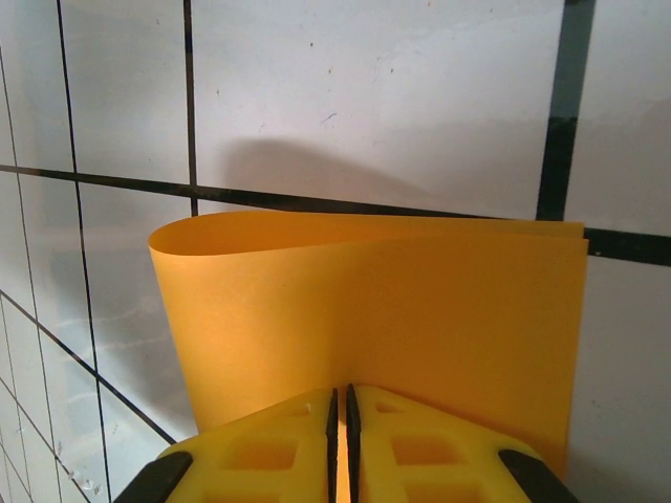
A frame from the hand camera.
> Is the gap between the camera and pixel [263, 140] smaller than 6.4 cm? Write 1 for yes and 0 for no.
0
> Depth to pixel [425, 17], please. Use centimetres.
7.1
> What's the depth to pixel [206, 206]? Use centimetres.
12.3
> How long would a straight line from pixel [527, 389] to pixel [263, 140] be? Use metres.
0.079
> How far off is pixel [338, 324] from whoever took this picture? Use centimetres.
8.4
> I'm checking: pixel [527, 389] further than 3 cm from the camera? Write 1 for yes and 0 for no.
1
